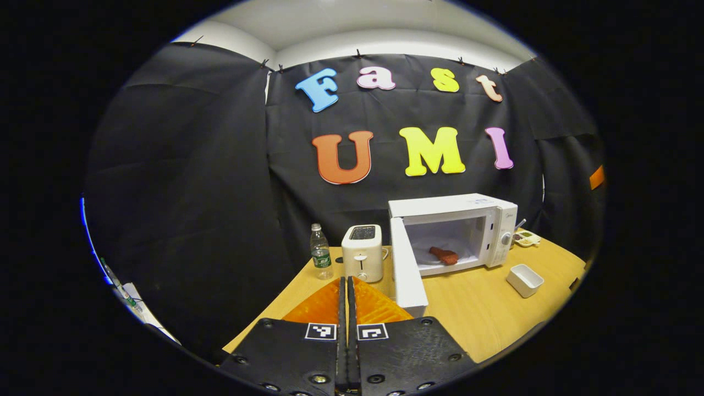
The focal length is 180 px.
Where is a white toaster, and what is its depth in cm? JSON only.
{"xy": [363, 252], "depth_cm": 45.4}
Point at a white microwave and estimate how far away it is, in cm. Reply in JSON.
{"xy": [459, 206], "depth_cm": 43.7}
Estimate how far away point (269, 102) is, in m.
0.756
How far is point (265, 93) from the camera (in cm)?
74.7
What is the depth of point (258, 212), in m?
0.720
